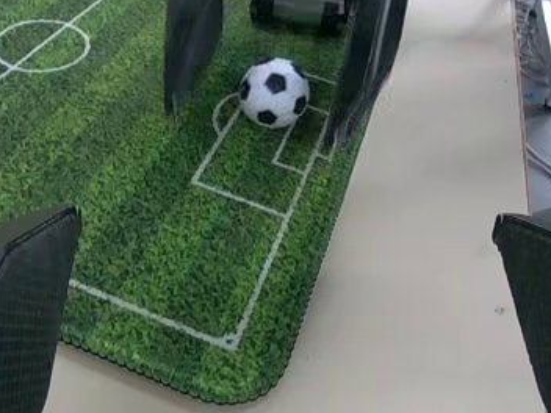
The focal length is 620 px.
Is pixel [450, 110] less than 30 cm out from the lens?
1) No
2) Yes
Answer: 2)
depth of pixel [489, 155]
1) 85.3 cm
2) 12.4 cm
3) 44.9 cm
4) 23.6 cm
Answer: 4)
Depth reading at pixel [318, 262]?
1) 95.0 cm
2) 31.1 cm
3) 54.3 cm
4) 17.8 cm
Answer: 4)
What's the z-distance of pixel [115, 190] from the camera?
1) 18.2 cm
2) 30.0 cm
Answer: 1)
Distance of pixel [327, 213] from camera < 40 cm?
1) No
2) Yes
Answer: 2)
Depth to pixel [244, 319], please.
1) 38.5 cm
2) 15.8 cm
3) 60.0 cm
4) 24.7 cm
Answer: 2)
